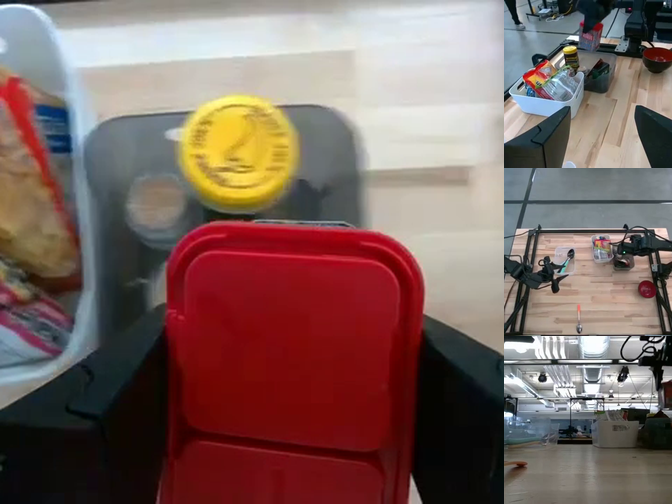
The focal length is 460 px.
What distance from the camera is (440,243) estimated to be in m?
0.30

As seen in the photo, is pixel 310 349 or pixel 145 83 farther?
pixel 145 83

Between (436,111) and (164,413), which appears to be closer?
(164,413)

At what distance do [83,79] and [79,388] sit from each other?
309 millimetres

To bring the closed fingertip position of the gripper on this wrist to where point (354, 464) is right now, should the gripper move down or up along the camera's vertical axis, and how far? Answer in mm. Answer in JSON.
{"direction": "down", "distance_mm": 20}

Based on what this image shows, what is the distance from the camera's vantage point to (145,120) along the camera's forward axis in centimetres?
24.6

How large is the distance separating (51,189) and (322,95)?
0.624 feet

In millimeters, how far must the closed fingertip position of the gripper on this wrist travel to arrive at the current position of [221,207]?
91

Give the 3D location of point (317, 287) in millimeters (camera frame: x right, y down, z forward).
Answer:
(11, 6, 79)

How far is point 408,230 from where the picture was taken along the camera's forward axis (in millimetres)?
300

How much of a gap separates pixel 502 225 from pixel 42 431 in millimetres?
315

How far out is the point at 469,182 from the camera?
304mm

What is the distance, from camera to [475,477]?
0.07 metres

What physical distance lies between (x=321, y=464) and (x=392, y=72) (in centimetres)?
29.8

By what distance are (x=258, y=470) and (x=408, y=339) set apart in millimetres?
36

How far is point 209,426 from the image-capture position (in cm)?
8.3

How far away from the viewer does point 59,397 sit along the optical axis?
0.06m

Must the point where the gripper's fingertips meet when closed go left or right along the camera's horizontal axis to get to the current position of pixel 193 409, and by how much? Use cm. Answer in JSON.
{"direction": "left", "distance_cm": 1.8}

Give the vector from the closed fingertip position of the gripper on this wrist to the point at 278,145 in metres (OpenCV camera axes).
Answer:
(0.003, -0.062, 0.079)

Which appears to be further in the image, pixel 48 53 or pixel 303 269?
pixel 48 53

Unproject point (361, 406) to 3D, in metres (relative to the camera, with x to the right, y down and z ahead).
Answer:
(0.019, 0.027, 0.080)

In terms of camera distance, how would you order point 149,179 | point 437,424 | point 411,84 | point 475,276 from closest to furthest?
point 437,424
point 149,179
point 475,276
point 411,84

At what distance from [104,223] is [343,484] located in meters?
0.21

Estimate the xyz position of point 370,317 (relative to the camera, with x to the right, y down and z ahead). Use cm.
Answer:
(2.0, 1.1, 7.9)

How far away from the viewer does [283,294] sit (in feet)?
0.26

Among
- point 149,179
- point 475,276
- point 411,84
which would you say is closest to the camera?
point 149,179

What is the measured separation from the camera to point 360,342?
0.08 metres
